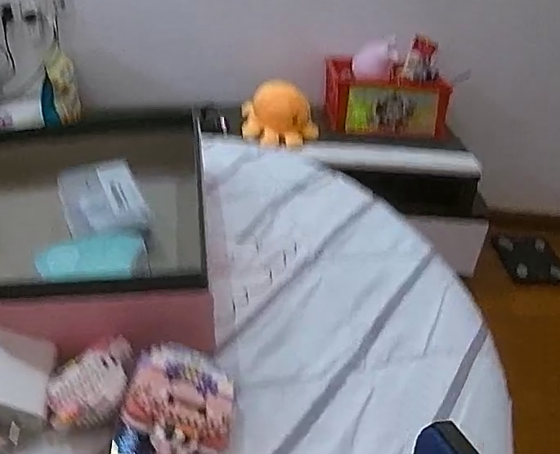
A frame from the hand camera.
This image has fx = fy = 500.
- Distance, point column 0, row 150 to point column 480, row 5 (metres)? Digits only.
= 1.445
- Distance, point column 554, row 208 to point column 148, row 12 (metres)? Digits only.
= 1.594
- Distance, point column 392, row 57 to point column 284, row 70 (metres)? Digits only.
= 0.334
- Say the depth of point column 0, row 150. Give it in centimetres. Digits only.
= 41.5
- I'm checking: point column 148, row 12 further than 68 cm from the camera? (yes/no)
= yes
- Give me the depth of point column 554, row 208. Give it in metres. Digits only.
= 1.771
